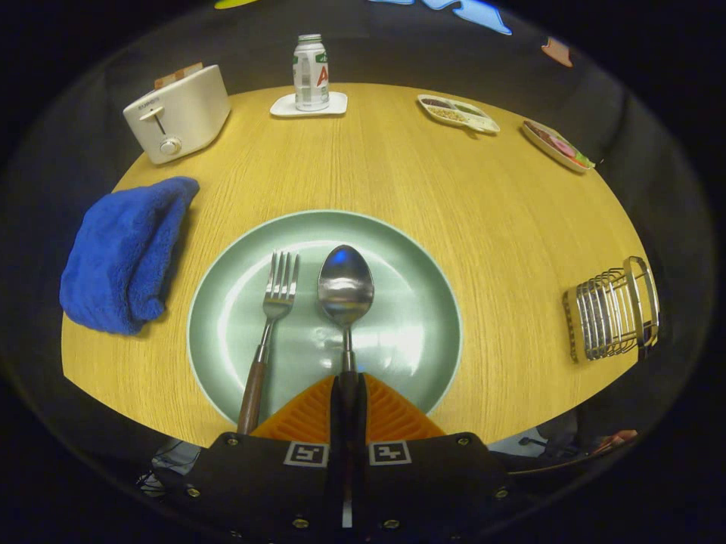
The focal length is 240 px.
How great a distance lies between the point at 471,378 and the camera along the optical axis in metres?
0.175

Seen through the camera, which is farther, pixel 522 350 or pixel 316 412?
pixel 522 350

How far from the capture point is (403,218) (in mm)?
246

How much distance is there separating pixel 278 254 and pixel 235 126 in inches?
13.56

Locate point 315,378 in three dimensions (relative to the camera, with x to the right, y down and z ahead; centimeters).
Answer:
(-3.5, 9.2, 16.4)

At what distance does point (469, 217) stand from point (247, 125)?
1.310 feet

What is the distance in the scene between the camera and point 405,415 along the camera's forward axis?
9.2 cm

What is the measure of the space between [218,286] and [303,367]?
0.103 metres

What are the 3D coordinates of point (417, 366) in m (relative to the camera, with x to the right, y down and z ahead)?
(0.042, 0.083, 0.170)

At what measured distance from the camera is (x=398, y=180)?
272 mm

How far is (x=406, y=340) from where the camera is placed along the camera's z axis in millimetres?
181

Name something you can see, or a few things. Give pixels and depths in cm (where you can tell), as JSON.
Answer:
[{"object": "wire cutlery holder", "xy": [611, 310]}, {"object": "fork", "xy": [267, 332], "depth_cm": 16.9}, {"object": "wooden table", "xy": [504, 212], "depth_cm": 26.5}, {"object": "green plate", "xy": [392, 249], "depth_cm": 20.5}, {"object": "blue towel", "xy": [123, 253]}, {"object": "spoon", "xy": [345, 292], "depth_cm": 16.7}]

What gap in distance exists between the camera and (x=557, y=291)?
21.9 cm

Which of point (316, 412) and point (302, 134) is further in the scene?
point (302, 134)

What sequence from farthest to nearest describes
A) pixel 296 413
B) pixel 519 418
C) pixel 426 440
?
1. pixel 519 418
2. pixel 296 413
3. pixel 426 440

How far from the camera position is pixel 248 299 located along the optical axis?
18.7 cm

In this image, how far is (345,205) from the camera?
0.247 m

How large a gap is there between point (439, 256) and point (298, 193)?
16.9 centimetres
